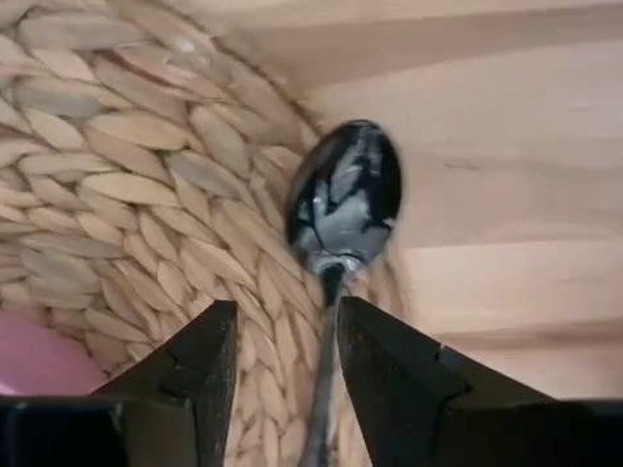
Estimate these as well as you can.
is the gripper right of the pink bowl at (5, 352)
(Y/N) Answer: Y.
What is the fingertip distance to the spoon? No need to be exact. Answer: Estimated at 0.06 metres.
